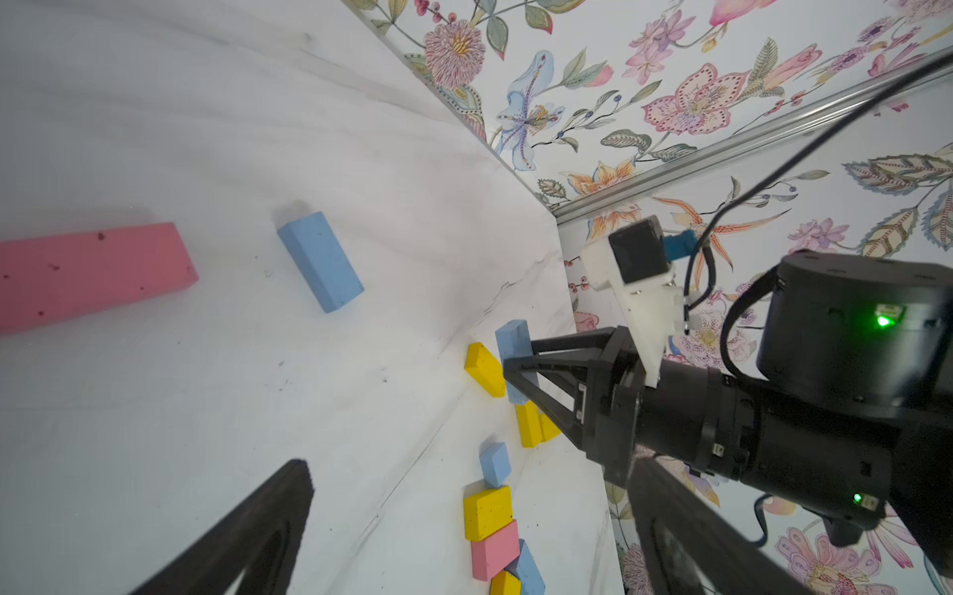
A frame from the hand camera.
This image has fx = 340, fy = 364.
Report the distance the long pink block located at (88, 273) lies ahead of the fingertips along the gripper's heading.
0.059m
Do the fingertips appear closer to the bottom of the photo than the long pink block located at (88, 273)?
yes
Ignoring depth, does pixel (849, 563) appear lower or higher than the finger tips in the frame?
lower
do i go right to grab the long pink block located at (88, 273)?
no
